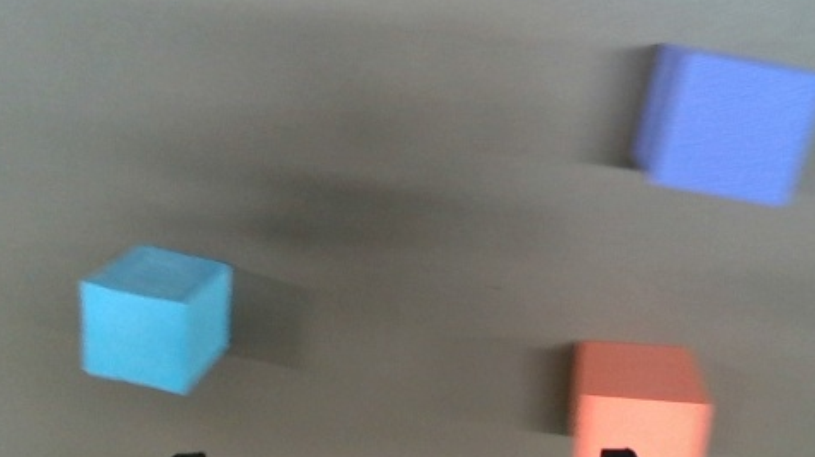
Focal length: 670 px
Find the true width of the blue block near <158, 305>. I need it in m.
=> Best guess: 0.088 meters.
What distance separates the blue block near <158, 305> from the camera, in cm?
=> About 35.7 centimeters from the camera.
